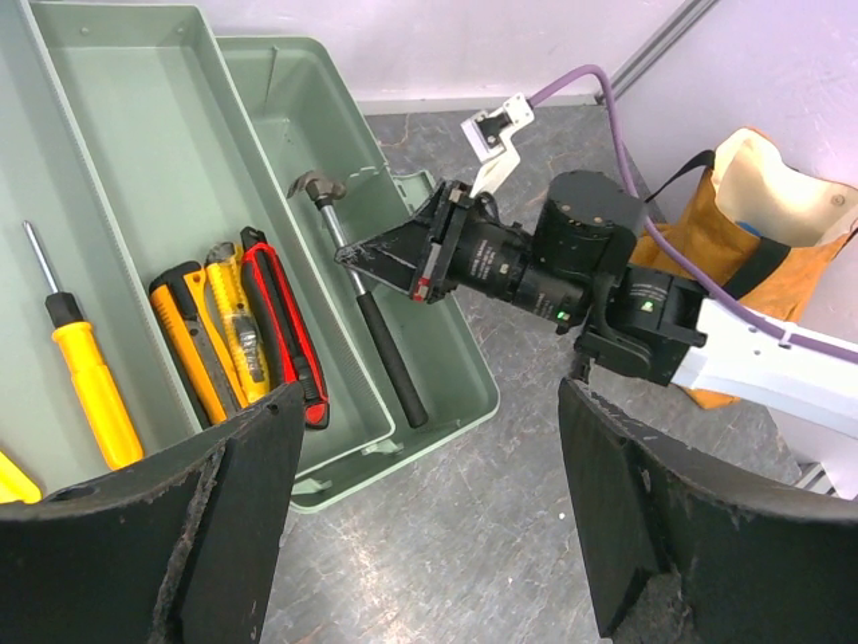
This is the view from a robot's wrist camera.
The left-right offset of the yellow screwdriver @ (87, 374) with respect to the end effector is 174 mm left.
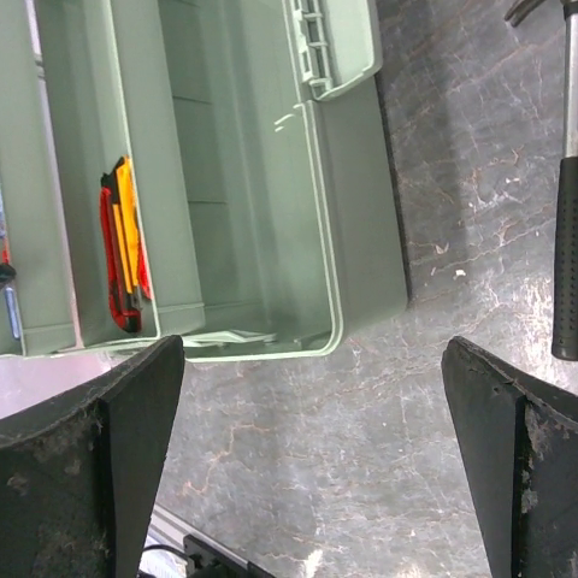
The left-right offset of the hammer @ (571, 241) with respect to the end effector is 160 mm right.
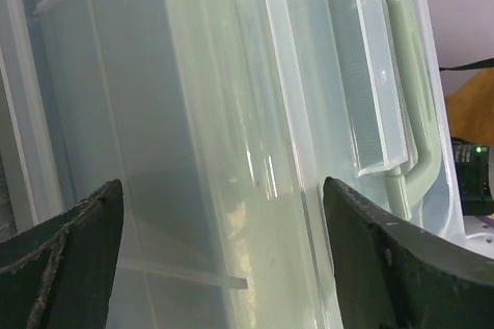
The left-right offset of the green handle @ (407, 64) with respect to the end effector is 92 mm right.
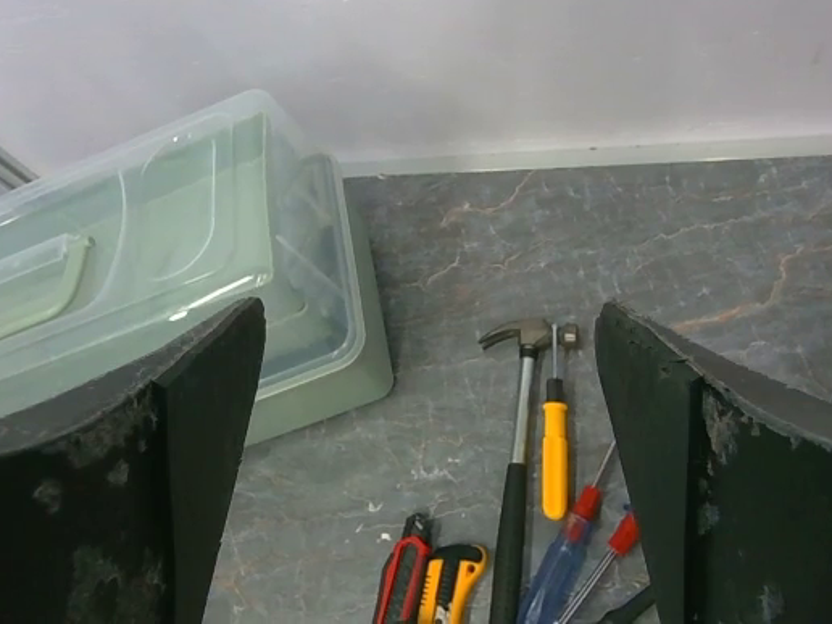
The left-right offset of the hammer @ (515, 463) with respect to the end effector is 62 mm right.
